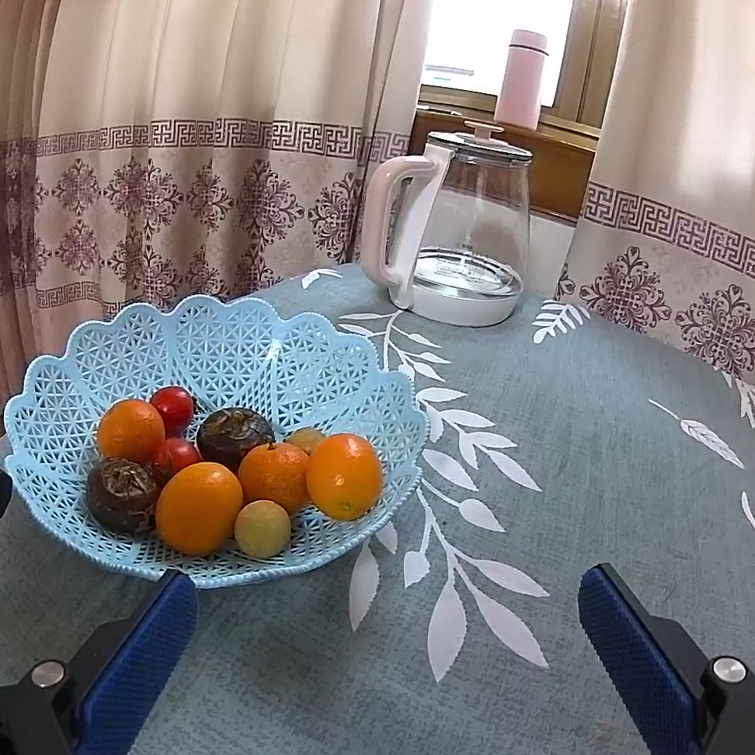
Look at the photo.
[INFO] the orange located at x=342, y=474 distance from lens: 20.9cm
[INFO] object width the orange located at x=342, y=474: 3.4cm
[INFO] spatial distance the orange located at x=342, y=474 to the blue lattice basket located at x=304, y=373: 11.8cm
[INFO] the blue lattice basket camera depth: 30.6cm
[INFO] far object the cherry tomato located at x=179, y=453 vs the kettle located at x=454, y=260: the kettle
